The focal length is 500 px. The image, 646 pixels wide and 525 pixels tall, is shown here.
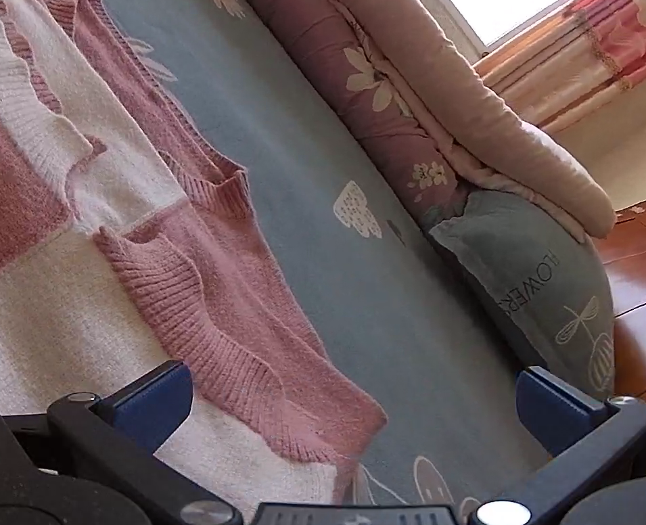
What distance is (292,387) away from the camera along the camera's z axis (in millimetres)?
248

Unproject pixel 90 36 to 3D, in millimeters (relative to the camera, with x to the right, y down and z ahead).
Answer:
(-157, -148, 286)

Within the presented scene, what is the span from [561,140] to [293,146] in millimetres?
2103

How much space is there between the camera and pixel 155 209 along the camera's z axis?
8.96 inches

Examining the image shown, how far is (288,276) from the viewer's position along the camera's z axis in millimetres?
343

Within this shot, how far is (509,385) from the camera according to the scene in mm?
668

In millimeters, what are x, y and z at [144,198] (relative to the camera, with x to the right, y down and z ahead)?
(-83, -29, 224)

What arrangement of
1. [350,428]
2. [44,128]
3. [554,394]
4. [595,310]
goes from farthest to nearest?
[595,310] → [350,428] → [44,128] → [554,394]

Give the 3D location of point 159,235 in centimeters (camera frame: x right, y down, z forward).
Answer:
(-7.4, -1.2, 22.1)

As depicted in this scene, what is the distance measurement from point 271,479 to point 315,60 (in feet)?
2.33

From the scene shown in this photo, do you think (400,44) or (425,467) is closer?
(425,467)

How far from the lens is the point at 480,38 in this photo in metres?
2.22

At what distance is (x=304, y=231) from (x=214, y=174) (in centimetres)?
10.5

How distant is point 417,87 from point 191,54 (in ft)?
1.56

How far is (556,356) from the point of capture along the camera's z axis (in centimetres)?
70.0

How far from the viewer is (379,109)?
77.7cm

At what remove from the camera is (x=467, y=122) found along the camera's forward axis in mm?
790

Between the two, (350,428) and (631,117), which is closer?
(350,428)

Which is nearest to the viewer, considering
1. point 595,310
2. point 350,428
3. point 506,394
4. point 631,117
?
point 350,428

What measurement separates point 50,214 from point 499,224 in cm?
65.4

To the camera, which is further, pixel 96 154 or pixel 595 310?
pixel 595 310

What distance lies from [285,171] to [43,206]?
0.29 m

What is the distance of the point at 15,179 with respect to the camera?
16.4 centimetres
